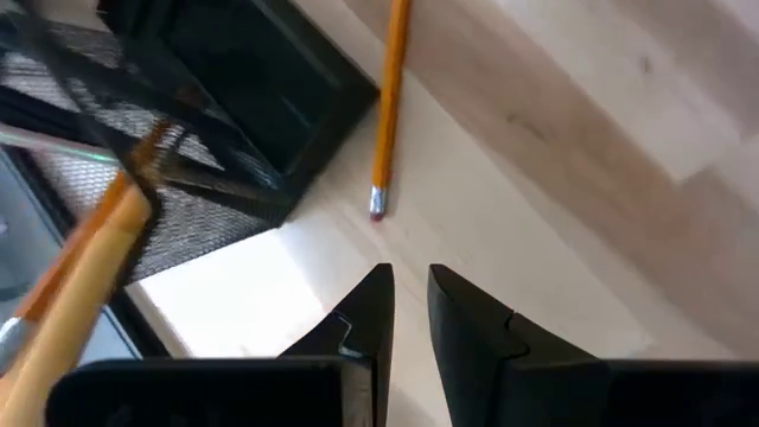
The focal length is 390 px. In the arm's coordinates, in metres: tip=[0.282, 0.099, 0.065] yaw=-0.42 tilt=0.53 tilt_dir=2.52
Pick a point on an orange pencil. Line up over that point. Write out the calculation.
Orange pencil: pixel (388, 106)
Going straight down, the gripper lands at: (491, 221)
Error right in the picture: about -0.051 m
Error up in the picture: about 0.052 m
Picture right, in the arm's axes = (cos(yaw), sin(yaw)) = (cos(-0.42), sin(-0.42)) = (0.913, -0.408)
Picture up, in the arm's axes = (-sin(yaw), cos(yaw)) = (0.408, 0.913)
Move = error right * picture right + error up * picture up = -0.051 * (0.913, -0.408) + 0.052 * (0.408, 0.913) = (-0.025, 0.068) m
Goal = tip + move = (0.282, 0.099) + (-0.025, 0.068) = (0.257, 0.167) m
Length of the move = sqrt((-0.025)^2 + 0.068^2) = 0.072 m
Lined up before the move (within 0.02 m)? 0.072 >= 0.02, so no
